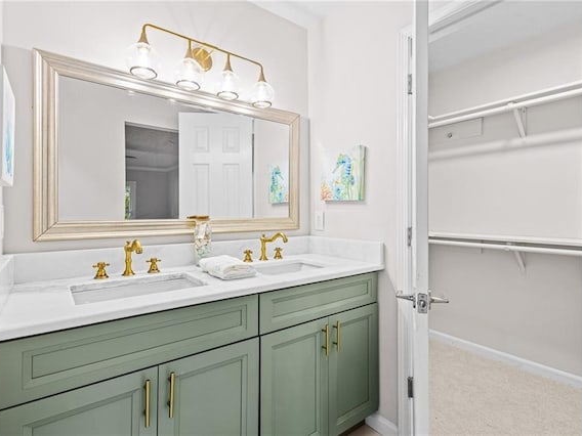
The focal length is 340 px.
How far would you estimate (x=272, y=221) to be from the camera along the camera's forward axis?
2.18 m

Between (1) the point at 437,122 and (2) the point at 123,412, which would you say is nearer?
(2) the point at 123,412

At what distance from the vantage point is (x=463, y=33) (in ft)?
8.35

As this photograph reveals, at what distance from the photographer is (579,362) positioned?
2.36m

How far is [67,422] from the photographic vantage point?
957mm

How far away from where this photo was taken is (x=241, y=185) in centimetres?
206

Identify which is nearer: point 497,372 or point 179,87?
point 179,87

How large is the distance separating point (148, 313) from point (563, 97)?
2.71 meters

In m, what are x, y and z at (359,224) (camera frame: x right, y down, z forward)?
(0.40, 0.04, 2.03)

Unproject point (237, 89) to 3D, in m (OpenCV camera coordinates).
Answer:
(-0.31, -0.74, 1.96)

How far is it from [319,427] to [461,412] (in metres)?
1.04

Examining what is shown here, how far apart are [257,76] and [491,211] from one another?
2114 mm

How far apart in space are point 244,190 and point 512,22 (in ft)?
7.20

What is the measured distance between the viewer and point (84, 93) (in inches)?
59.2

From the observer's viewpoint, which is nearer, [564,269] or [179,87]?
[179,87]

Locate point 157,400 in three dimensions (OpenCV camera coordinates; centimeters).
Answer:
(-44, 60, 110)

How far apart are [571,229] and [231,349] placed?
2.39 metres

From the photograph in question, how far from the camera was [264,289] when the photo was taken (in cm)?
139

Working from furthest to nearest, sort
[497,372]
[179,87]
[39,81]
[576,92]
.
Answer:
[497,372]
[576,92]
[179,87]
[39,81]

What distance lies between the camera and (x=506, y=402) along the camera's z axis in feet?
7.22

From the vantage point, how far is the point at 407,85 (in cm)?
175

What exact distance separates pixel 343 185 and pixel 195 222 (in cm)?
90

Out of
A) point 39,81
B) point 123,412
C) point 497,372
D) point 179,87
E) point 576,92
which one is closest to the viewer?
point 123,412
